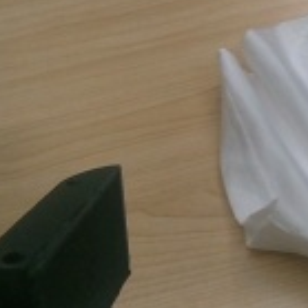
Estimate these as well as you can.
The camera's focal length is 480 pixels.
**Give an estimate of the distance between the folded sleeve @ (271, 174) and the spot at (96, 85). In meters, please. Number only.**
0.108

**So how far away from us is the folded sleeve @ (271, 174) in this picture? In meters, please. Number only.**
0.216

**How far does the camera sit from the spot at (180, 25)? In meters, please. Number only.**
0.290

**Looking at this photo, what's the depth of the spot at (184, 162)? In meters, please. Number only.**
0.229

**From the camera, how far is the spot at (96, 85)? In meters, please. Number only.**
0.268

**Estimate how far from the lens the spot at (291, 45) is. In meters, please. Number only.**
0.258

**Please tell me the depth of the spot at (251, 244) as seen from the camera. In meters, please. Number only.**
0.194

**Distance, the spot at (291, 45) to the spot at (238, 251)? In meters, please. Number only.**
0.124

